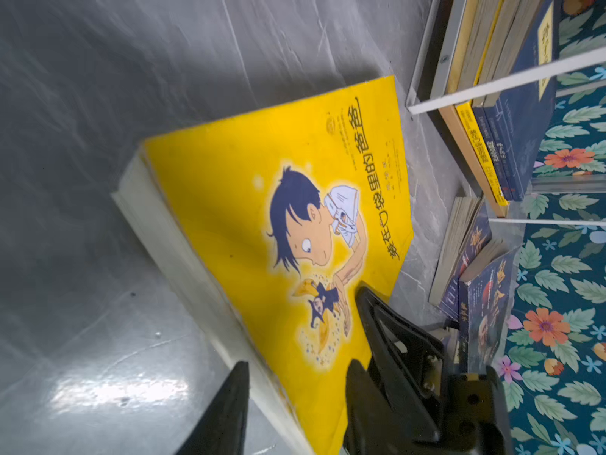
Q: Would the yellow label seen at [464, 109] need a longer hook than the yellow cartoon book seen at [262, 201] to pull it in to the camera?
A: yes
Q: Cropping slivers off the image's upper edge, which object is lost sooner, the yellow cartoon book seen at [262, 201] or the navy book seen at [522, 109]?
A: the navy book
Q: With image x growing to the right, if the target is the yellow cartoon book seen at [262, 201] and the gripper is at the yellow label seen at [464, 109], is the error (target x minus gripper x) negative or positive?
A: negative
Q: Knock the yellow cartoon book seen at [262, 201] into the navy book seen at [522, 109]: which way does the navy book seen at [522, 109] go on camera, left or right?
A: right
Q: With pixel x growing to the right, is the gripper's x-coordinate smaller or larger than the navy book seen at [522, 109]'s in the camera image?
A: smaller
